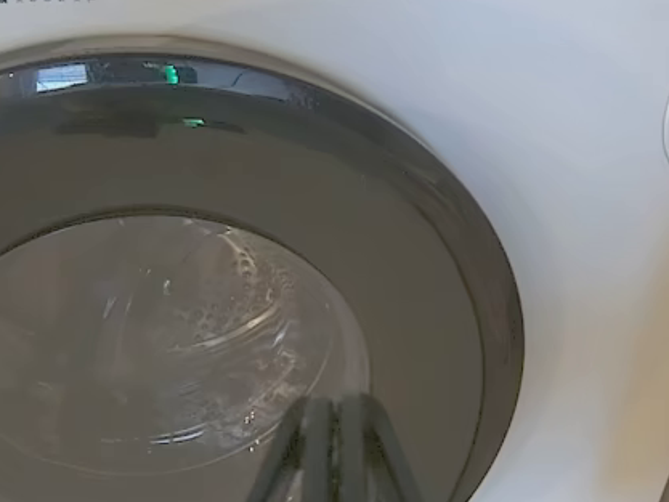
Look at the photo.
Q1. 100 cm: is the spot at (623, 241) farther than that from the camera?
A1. no

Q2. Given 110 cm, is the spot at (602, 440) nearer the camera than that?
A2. yes

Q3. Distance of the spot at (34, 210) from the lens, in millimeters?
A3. It's about 426 mm away.

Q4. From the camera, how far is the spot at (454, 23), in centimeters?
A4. Depth: 45.0 cm.

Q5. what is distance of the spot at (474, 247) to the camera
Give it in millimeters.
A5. It's roughly 474 mm from the lens.

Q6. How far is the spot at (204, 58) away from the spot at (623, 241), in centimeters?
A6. Roughly 32.1 cm.

